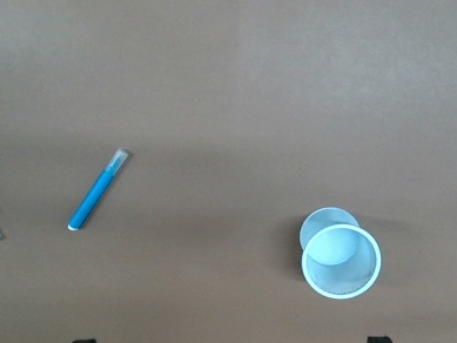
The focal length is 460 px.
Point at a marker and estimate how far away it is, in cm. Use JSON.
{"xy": [105, 179], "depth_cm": 60.1}
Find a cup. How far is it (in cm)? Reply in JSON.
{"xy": [340, 251], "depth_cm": 60.8}
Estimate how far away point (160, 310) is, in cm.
64.3
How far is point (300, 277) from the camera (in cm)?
62.5
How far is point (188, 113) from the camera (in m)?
0.593
